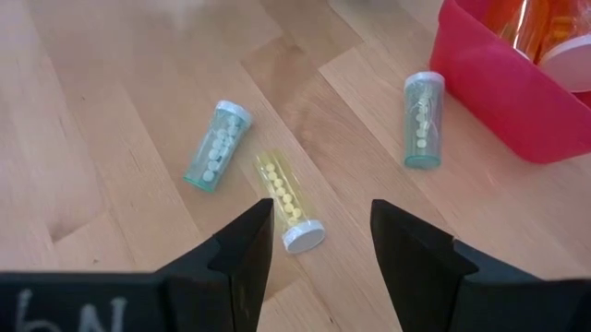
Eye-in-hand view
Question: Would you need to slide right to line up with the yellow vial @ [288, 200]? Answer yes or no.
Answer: No.

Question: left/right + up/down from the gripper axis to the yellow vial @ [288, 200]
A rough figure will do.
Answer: 2 centimeters to the left, 4 centimeters down.

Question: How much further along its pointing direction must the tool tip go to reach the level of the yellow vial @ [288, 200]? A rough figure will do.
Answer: Around 9 centimeters.

